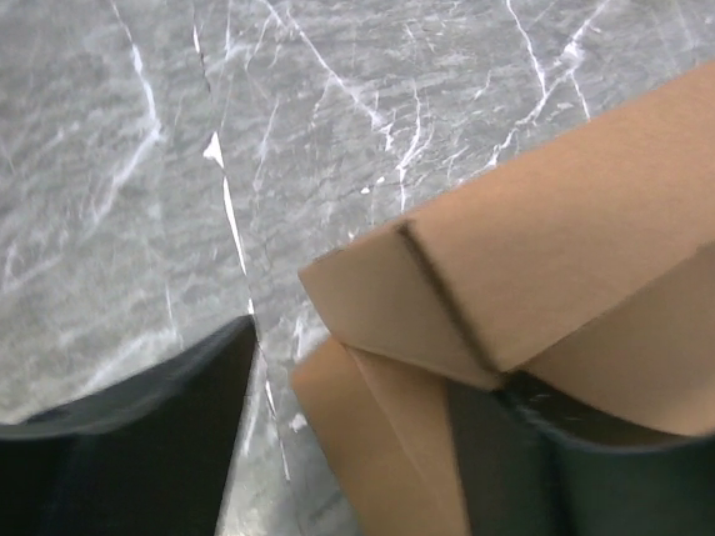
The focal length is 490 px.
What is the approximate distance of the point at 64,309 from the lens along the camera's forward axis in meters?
0.223

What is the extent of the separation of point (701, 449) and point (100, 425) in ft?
0.240

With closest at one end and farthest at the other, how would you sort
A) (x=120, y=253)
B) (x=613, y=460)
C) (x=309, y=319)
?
1. (x=613, y=460)
2. (x=309, y=319)
3. (x=120, y=253)

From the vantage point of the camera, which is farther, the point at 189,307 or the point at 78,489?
the point at 189,307

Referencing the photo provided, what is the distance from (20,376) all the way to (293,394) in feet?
0.384

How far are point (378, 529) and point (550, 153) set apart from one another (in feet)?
0.437

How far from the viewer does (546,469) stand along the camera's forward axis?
6.4 centimetres

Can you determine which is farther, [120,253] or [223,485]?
[120,253]

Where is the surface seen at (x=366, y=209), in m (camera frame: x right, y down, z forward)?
(0.005, -0.030, 0.247)

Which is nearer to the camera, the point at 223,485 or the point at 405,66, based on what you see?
the point at 223,485

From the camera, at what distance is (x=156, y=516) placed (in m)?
0.085

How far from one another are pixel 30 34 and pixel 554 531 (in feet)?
1.408

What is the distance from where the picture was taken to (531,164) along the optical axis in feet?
0.319

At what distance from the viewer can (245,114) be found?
0.290 meters

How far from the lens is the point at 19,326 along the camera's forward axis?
0.220m

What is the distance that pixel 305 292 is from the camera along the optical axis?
0.729ft

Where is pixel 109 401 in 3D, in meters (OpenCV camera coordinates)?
(-0.043, 0.023, 0.084)

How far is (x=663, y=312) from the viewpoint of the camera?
20.6 cm

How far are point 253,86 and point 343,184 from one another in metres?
0.100

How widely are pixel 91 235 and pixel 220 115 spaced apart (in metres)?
0.101

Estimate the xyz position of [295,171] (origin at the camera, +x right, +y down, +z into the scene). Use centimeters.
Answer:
(-3.3, -5.1, 26.3)

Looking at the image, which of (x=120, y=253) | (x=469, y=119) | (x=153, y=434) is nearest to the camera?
(x=153, y=434)

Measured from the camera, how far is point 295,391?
195 mm
